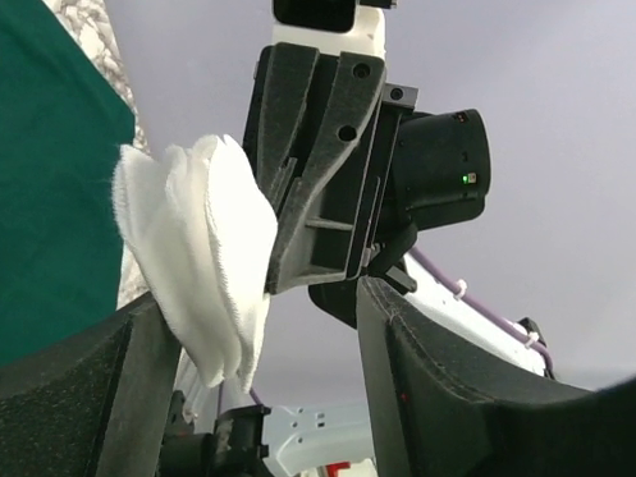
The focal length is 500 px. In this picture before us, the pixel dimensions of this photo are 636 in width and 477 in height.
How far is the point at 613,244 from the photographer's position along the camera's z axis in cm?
77.5

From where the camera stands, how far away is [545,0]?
644 millimetres

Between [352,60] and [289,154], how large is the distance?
0.056m

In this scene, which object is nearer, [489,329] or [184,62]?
[489,329]

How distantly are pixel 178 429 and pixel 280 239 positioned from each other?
55.7cm

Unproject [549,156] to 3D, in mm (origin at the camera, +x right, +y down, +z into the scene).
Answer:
(330, -117, 726)

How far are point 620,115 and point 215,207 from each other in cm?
74.2

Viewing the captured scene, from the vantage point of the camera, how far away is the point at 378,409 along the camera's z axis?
119 millimetres

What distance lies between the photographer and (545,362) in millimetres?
455

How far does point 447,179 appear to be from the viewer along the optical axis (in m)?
0.304

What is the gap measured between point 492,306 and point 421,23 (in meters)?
0.455

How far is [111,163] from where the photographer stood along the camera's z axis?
58.6 cm

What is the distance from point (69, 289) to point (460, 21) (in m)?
0.576

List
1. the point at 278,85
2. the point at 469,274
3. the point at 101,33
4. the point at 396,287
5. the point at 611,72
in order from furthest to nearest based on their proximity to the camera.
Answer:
1. the point at 469,274
2. the point at 611,72
3. the point at 101,33
4. the point at 396,287
5. the point at 278,85

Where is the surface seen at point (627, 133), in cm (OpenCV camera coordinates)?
(42.7, -14.5, 70.4)

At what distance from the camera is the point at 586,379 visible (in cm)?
87.9

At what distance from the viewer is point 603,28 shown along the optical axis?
650 mm

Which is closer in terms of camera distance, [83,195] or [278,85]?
[278,85]

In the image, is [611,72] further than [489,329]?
Yes

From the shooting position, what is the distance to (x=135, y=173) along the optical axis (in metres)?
0.116

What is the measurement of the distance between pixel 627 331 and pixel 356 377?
45.2 centimetres

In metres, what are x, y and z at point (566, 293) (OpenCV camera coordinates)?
(0.394, 0.087, 0.815)

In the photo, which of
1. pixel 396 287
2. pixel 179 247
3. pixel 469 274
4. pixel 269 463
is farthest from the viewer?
pixel 469 274
